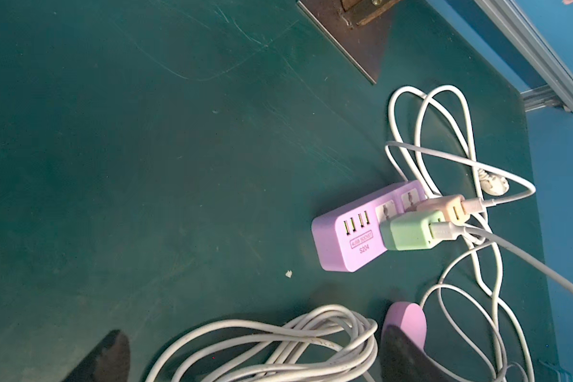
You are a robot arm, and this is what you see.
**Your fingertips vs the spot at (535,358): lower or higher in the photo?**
higher

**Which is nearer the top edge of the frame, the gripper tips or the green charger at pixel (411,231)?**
the green charger at pixel (411,231)

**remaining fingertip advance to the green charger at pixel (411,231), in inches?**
6.5in

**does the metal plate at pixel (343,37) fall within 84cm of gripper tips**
yes

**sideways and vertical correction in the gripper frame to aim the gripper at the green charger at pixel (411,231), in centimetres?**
14.0cm right, 10.2cm down

